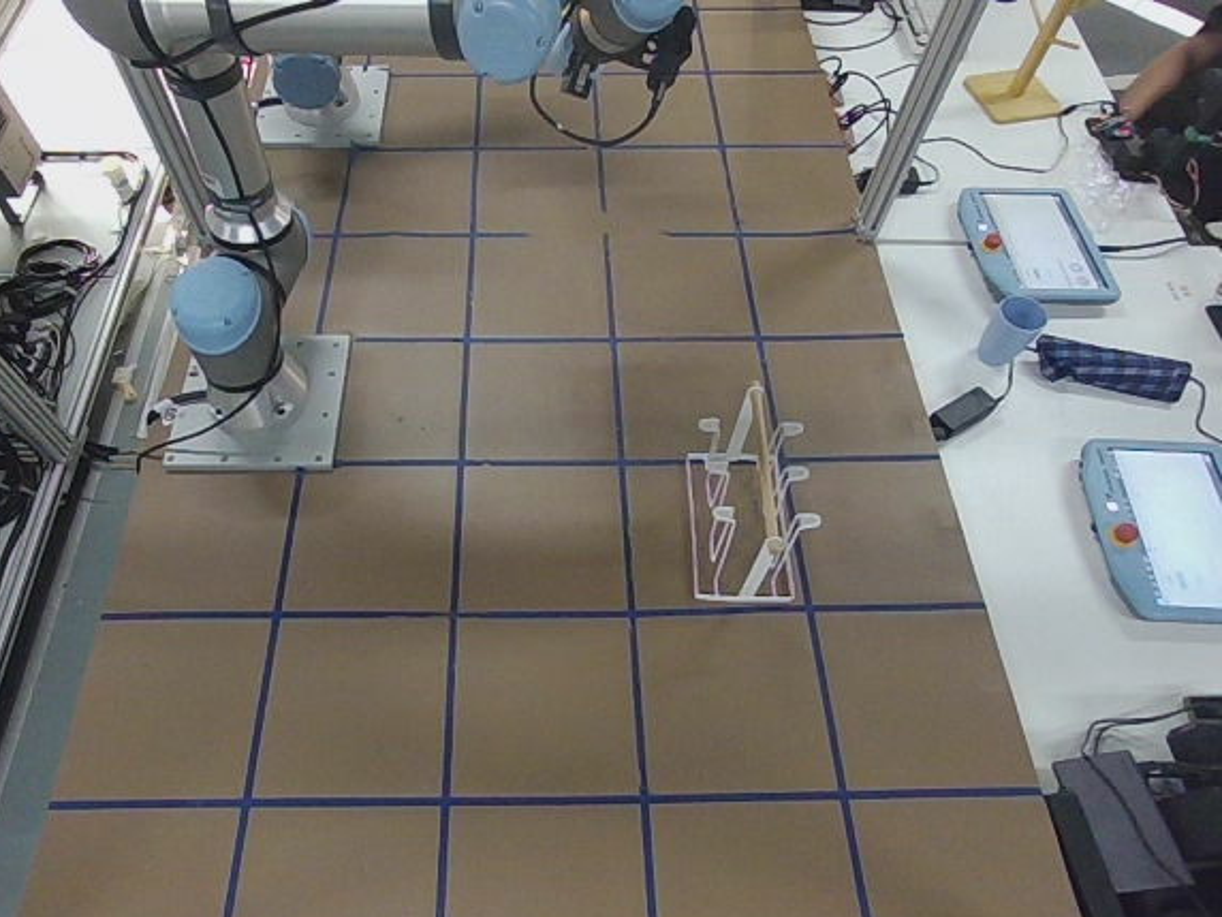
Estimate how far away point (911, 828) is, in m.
0.93
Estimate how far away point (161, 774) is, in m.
0.96
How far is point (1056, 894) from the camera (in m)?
0.89
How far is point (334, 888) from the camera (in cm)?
90.4
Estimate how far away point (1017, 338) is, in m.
1.29
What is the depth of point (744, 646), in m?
1.04
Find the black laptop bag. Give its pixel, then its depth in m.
(1133, 877), 0.894 m
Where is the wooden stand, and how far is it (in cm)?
(1020, 92), 170.1 cm
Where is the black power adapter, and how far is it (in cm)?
(977, 405), 130.2 cm
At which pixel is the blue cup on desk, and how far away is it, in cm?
(1015, 321), 130.8 cm
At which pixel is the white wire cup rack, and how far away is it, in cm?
(742, 537), 111.7 cm
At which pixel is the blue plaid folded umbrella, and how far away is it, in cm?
(1103, 366), 131.0 cm
